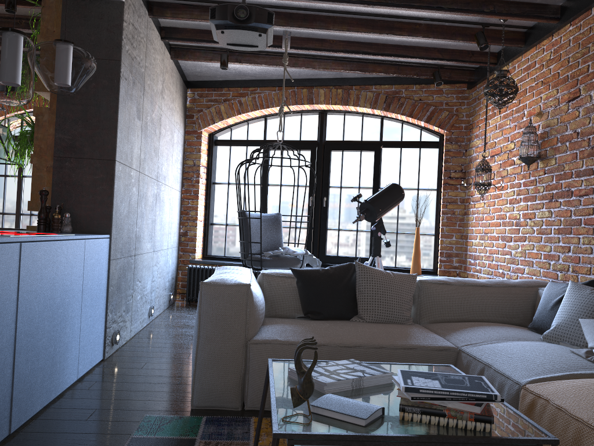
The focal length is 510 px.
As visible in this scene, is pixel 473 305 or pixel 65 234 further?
pixel 473 305

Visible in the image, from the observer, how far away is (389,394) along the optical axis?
1.69 m

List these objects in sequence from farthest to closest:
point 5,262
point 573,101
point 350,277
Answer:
point 573,101 > point 350,277 > point 5,262

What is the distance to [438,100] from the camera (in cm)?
571

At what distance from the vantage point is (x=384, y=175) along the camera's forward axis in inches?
1707

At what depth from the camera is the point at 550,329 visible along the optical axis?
8.93ft

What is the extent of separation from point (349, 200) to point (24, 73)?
41818 millimetres

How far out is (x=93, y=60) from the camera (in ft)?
9.82

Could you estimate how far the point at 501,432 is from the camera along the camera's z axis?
1392mm

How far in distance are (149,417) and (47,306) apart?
73 cm

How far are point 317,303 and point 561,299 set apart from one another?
140cm

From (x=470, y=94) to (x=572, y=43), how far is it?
6.04 feet

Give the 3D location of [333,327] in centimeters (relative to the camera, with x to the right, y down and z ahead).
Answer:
(21, 57, 289)

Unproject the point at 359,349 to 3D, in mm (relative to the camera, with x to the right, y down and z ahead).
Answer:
(325, 635, 2658)

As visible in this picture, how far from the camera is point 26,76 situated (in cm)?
240

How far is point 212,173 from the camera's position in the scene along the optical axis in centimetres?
657

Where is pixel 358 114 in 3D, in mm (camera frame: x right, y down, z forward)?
(741, -1337, 6168)

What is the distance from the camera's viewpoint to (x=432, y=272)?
5885mm

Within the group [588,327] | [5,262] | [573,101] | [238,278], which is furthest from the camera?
[573,101]

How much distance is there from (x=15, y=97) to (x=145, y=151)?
1919mm

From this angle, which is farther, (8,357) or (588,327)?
(588,327)

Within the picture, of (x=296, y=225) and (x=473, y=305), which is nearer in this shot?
(x=473, y=305)

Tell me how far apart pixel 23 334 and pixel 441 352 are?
200 cm
